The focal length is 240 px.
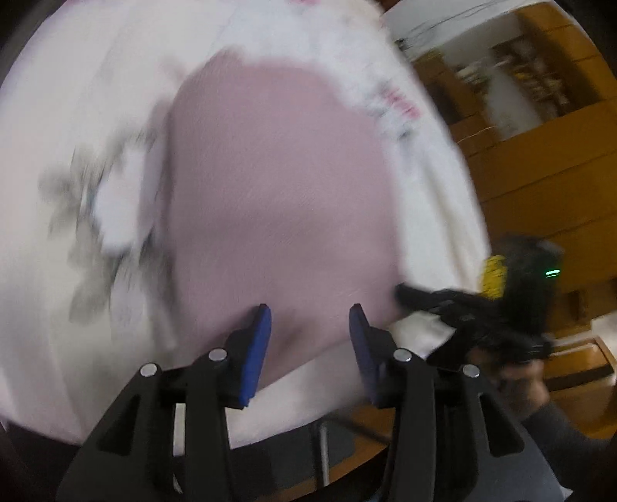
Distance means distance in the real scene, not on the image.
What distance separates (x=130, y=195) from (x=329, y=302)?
14.7 centimetres

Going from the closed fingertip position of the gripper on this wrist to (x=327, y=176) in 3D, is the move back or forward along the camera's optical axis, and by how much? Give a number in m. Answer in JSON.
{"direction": "forward", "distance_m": 0.025}

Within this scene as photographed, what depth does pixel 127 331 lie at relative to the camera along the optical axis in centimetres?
10.0

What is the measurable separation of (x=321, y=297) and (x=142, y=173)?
145 millimetres

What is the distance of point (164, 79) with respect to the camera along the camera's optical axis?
141mm

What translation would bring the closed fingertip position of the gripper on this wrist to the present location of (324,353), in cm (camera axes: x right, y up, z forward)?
(1.2, -4.9, 5.6)

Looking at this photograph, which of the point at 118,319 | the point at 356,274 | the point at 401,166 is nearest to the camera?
the point at 118,319

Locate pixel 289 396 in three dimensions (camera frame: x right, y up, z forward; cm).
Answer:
(-1.6, -11.3, 16.3)

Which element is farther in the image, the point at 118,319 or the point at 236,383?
the point at 118,319

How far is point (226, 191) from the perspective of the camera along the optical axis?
11.6 centimetres

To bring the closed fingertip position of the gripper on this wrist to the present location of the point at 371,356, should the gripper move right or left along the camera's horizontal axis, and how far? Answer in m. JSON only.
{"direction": "right", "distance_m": 0.023}

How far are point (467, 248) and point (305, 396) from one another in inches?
18.98

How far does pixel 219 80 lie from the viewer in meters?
0.11

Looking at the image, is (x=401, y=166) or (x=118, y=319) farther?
(x=401, y=166)

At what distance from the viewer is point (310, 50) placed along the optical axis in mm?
327

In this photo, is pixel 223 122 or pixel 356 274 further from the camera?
pixel 356 274

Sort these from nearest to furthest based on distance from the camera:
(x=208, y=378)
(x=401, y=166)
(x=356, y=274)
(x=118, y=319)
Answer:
1. (x=208, y=378)
2. (x=118, y=319)
3. (x=356, y=274)
4. (x=401, y=166)

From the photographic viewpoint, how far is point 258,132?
12.7cm

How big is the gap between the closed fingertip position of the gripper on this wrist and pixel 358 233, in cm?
7.2

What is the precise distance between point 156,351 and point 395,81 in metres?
0.82

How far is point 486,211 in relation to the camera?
1.30 m

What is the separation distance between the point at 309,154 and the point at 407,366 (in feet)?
0.44

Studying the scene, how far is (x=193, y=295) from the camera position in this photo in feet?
0.35

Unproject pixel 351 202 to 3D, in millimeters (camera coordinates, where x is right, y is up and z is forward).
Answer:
(30, 37, 168)

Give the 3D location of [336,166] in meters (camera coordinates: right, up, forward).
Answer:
(0.020, 0.064, 0.164)

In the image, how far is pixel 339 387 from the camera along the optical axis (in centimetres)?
19.4

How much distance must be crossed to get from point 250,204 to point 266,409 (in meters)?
0.15
